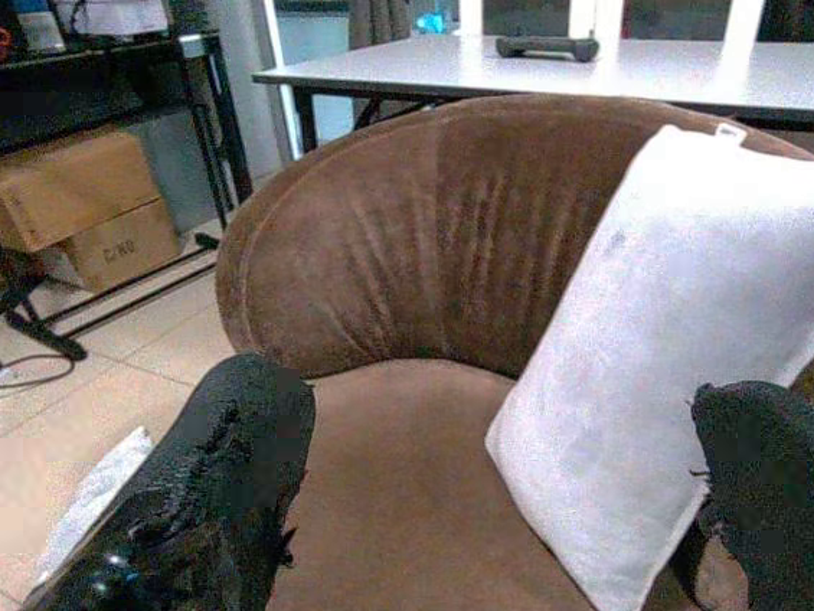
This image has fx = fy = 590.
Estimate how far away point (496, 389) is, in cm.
83.6
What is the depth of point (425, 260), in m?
0.847
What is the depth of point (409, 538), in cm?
59.4
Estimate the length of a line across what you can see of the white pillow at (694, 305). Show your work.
True size ≈ 39.1 cm
Edge pixels: (538, 534), (795, 160)
Apparent size = √((795 - 538)² + (534 - 160)²) = 454 px
